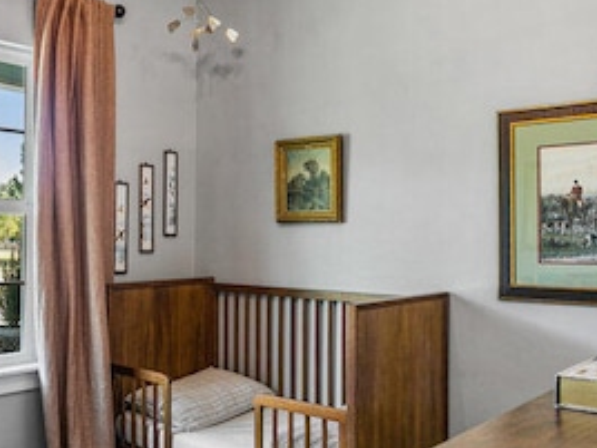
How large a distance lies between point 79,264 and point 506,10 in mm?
2146

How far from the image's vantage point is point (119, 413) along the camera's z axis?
3156 millimetres

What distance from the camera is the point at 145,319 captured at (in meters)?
3.37

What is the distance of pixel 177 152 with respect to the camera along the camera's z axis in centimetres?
385

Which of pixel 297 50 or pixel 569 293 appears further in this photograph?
pixel 297 50

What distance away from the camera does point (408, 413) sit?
9.24 ft

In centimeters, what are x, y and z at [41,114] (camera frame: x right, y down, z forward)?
(-116, -49, 296)

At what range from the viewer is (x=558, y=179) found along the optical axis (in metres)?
2.94

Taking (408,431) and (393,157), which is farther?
(393,157)

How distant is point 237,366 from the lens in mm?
3643

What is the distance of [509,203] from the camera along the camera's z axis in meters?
3.02

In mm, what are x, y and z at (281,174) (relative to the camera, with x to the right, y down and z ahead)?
(-106, -252, 3645)

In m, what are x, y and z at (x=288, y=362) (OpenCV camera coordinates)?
(-0.07, 0.70, 3.47)

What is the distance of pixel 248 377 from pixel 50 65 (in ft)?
6.02

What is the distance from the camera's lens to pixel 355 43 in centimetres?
346

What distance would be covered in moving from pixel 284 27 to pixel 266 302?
1.43 metres

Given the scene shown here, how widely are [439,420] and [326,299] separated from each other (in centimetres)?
74

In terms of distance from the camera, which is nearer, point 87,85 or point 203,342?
point 87,85

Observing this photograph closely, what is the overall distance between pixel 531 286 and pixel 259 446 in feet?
4.17

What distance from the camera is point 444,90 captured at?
3.21 m

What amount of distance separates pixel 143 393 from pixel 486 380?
4.93 ft
